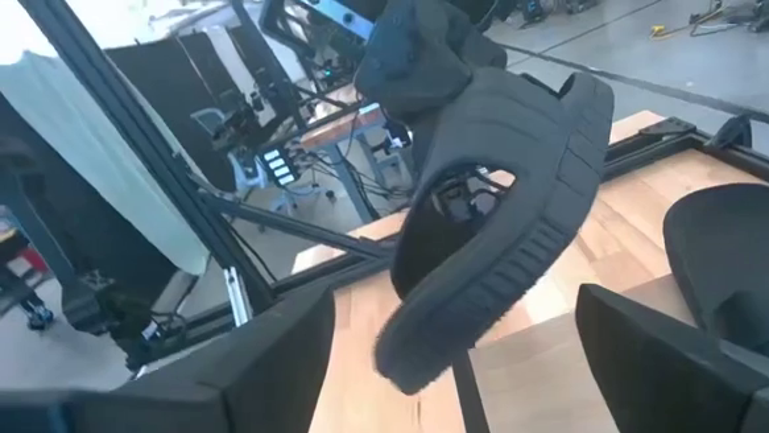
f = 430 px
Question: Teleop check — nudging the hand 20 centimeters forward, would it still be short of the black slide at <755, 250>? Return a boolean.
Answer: false

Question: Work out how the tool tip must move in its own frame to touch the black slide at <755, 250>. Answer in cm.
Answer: right: 16.2 centimeters, down: 2.8 centimeters and forward: 10.5 centimeters

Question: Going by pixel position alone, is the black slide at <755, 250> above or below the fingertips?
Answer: above

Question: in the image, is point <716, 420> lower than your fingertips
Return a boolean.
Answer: true

